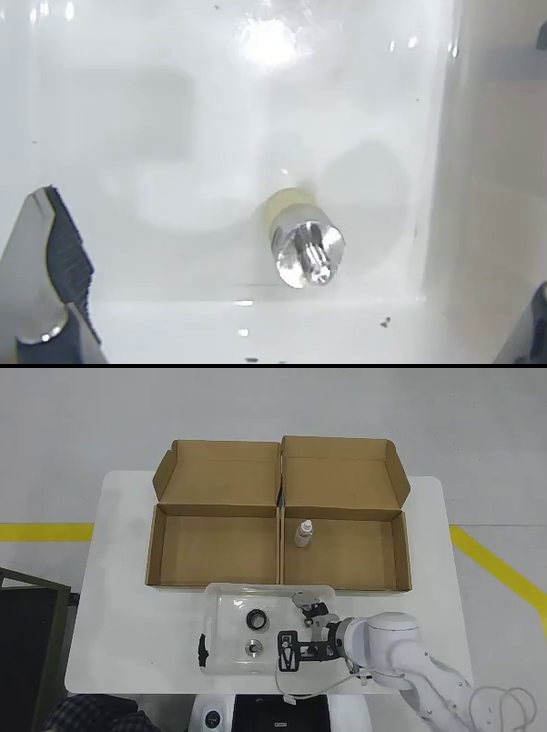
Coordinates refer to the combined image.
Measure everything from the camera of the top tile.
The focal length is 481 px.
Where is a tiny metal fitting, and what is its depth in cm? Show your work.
Location: (304, 247)
Endpoints: (269, 249), (335, 227)
Span in the image = sqrt((335 - 269)**2 + (249 - 227)**2) = 70 px
Real span ~ 2.5 cm
Depth = focal length * real span / span in the image = 481 * 2.5 / 70 = 17.2 cm
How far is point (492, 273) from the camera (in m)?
0.186
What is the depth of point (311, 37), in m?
0.198
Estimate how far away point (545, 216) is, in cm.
15.8
